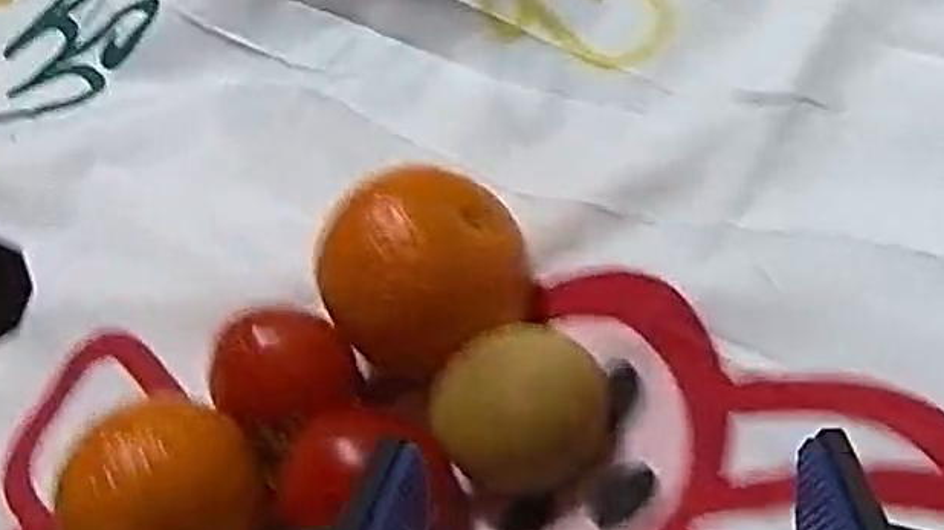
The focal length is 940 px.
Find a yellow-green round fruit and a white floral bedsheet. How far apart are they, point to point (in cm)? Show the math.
Yellow-green round fruit: at (521, 407), depth ≈ 14.7 cm
White floral bedsheet: at (850, 63), depth ≈ 17.1 cm
Difference across the image ≈ 8.3 cm
Depth difference = 17.1 − 14.7 = 2.4 cm
Distance = √(difference across the image² + depth difference²) = √(8.3² + 2.4²) = 8.6 cm
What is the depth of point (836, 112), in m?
0.166
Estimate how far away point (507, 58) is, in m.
0.208
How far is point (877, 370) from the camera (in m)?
0.138
